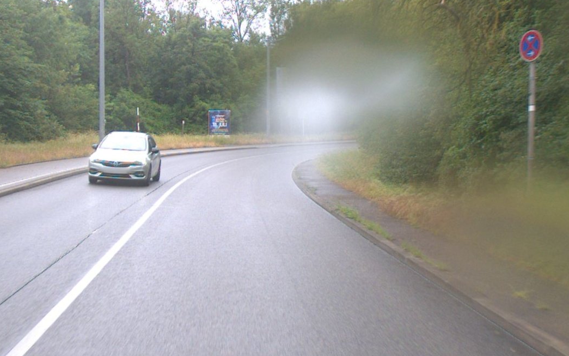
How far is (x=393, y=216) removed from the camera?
1739 cm

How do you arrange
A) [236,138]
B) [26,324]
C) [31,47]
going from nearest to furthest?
[26,324] < [31,47] < [236,138]

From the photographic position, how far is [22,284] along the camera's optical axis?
356 inches

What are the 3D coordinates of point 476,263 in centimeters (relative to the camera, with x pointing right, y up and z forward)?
(233, -99, 1085)

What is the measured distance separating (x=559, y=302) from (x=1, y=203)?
41.4 ft

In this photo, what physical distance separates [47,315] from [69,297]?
0.90 meters

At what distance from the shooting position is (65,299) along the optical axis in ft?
27.2

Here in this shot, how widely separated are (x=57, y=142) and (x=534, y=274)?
3441 cm

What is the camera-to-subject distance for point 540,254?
10.8 metres

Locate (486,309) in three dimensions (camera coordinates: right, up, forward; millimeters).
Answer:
(1883, -1170, 8337)

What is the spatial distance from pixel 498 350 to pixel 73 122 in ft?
154

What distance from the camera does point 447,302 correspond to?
879cm

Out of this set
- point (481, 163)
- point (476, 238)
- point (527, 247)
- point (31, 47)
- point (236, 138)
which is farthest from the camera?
point (236, 138)

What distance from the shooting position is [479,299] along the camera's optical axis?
880 cm

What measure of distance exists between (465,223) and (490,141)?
20.2 feet

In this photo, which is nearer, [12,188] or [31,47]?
[12,188]

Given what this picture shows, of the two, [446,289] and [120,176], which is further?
[120,176]

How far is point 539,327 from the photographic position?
7.31 meters

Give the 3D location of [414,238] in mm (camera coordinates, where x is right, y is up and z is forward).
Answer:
(1987, -880, 13633)

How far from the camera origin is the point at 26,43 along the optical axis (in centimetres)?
4227

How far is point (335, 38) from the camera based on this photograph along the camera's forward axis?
26938 millimetres

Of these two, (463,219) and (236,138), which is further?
(236,138)

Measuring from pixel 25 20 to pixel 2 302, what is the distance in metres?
44.8
